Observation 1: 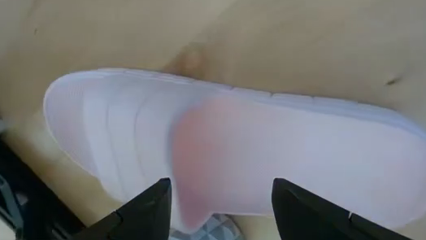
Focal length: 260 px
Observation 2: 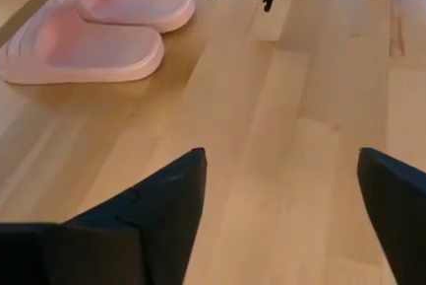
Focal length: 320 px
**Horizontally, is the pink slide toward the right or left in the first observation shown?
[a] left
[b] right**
b

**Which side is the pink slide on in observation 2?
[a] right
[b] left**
b

